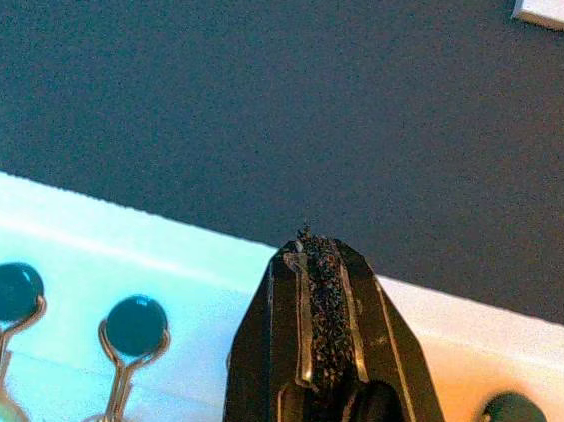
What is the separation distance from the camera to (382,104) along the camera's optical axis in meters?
0.154

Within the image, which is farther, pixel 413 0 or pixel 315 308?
pixel 413 0

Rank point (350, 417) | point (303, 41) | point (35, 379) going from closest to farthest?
1. point (350, 417)
2. point (35, 379)
3. point (303, 41)

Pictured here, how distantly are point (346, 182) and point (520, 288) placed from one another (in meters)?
0.075

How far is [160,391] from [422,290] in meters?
0.096

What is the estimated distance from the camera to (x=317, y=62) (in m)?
0.153

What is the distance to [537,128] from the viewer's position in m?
0.156

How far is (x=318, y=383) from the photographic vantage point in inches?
2.64

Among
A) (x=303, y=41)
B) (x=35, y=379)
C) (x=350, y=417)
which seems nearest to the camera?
(x=350, y=417)

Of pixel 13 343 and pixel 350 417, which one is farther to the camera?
pixel 13 343

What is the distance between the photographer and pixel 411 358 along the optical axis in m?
0.071

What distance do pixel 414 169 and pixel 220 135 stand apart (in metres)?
0.073

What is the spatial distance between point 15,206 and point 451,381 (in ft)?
0.528

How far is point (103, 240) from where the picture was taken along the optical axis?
0.451 feet

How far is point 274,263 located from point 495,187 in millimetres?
108

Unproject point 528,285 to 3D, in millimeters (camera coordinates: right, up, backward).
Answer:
(91, -28, -152)

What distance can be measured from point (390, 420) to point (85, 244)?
0.112 m

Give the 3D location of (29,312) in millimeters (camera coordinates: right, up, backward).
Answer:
(-82, -33, -129)

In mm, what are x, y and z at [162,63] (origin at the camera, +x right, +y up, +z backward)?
(-45, 55, -149)

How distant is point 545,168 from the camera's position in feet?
0.511

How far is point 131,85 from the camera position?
148 millimetres

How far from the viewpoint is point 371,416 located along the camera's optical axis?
6.8 cm

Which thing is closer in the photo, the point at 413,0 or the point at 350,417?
the point at 350,417
